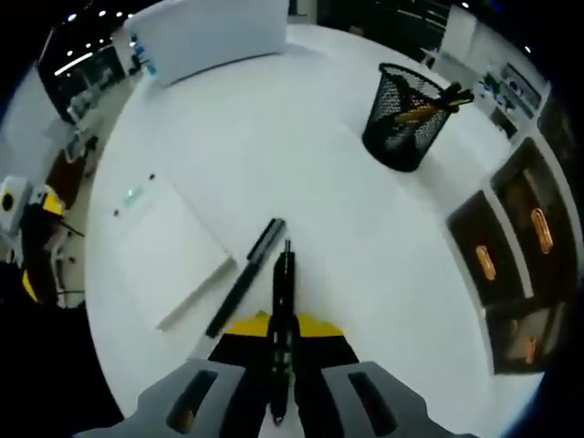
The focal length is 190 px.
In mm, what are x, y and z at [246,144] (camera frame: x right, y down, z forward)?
(-45, -92, 203)

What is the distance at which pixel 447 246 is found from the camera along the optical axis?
0.14m

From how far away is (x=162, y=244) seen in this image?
139 mm

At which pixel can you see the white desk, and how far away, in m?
(301,154), 0.193 m

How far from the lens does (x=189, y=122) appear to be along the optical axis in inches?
9.20

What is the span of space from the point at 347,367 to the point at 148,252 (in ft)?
0.55

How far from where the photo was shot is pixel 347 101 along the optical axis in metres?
0.25

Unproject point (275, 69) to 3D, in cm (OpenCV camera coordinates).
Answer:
(-2.4, -33.0, 31.2)

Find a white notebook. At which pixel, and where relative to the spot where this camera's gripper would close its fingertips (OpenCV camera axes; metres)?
[169,246], offset (-0.108, -0.038, 0.010)

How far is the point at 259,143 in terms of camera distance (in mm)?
203

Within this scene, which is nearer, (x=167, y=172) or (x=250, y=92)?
(x=167, y=172)

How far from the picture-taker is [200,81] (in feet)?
1.02

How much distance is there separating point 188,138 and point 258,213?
0.16m

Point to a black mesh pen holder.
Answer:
(406, 105)

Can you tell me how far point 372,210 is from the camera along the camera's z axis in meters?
0.16

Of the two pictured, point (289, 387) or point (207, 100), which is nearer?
point (289, 387)

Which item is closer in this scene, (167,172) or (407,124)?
(407,124)

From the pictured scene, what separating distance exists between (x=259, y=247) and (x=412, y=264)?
5.22 inches

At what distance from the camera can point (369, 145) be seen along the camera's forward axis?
19.3 cm

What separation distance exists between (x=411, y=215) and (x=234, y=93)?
318mm
